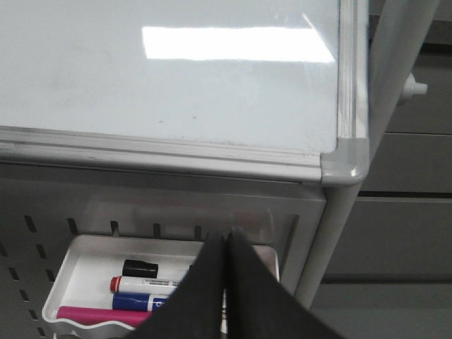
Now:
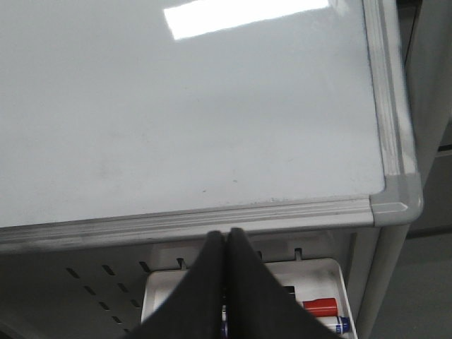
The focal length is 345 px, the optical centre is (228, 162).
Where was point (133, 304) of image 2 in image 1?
[48, 276]
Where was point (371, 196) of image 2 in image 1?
[322, 154]
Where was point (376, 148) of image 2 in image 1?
[333, 111]
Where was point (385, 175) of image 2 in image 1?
[337, 137]
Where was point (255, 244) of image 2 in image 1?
[198, 214]
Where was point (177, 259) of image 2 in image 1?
[111, 222]
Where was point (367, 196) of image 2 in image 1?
[318, 154]
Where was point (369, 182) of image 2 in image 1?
[322, 141]
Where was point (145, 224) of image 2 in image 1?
[90, 143]
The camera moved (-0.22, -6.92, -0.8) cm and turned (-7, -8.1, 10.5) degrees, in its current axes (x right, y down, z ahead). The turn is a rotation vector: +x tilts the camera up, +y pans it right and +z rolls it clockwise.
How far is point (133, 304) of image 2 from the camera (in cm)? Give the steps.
Match in image 1: (48, 276)
Lens distortion: small
Corrected for the turn = (48, 276) rotated by (7, 8.1, -10.5) degrees = (128, 250)
Parallax in y = 250 − 304 = -54 px
Pixels from centre = 250 − 162 = 88 px
Depth = (focal length × move down − pixels from centre × move ahead) ÷ parallax = (345 × (-6.92) − 88 × (-0.8)) ÷ (-54) = (-2387.4 − (-70.4)) ÷ (-54) = -2317 ÷ (-54) = 42.9 cm
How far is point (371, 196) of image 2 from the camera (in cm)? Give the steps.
Match in image 1: (322, 154)
Lens distortion: small
Corrected for the turn = (322, 154) rotated by (7, 8.1, -10.5) degrees = (371, 87)
Parallax in y = 87 − 196 = -109 px
Pixels from centre = 87 − 162 = -75 px
Depth = (focal length × move down − pixels from centre × move ahead) ÷ parallax = (345 × (-6.92) − (-75) × (-0.8)) ÷ (-109) = (-2387.4 − 60) ÷ (-109) = -2447.4 ÷ (-109) = 22.5 cm
